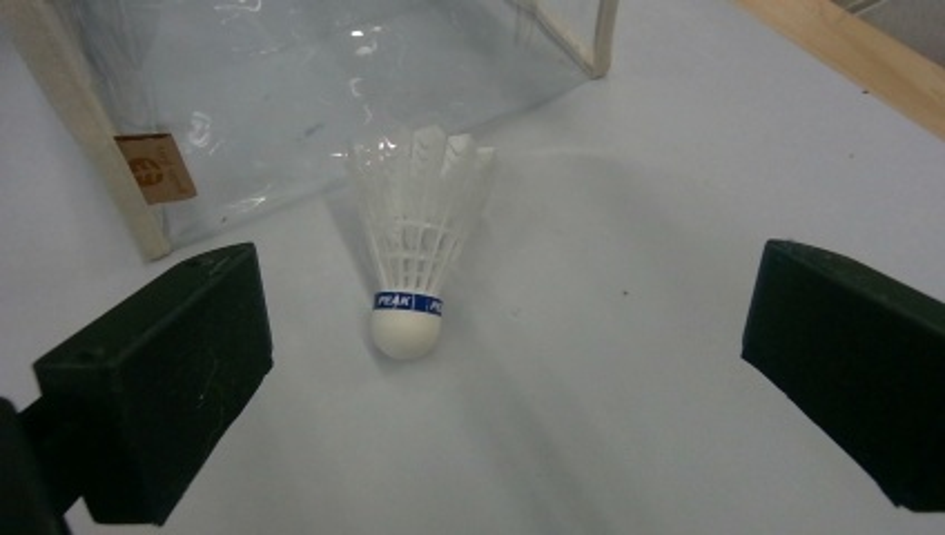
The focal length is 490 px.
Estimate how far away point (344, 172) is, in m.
0.231
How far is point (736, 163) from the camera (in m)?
0.244
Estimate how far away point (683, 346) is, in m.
0.195
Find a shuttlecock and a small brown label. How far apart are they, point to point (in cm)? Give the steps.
Shuttlecock: pixel (413, 253), depth ~ 17.4 cm
Small brown label: pixel (154, 168), depth ~ 17.7 cm
Difference across the image ~ 10.1 cm
Depth difference = 17.7 - 17.4 = 0.3 cm
Straight-line distance = sqrt(difference across the image**2 + depth difference**2) = sqrt(10.1**2 + 0.3**2) = 10.1 cm
